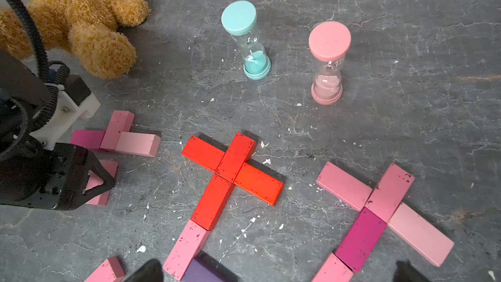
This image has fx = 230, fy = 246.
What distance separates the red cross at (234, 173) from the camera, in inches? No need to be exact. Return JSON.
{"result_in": 12}
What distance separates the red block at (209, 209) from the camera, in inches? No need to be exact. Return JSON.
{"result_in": 12}
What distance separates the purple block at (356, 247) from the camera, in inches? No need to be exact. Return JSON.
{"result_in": 10}
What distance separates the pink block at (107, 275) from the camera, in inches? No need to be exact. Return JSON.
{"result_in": 11}
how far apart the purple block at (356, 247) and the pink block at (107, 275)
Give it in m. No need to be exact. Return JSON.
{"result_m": 0.30}
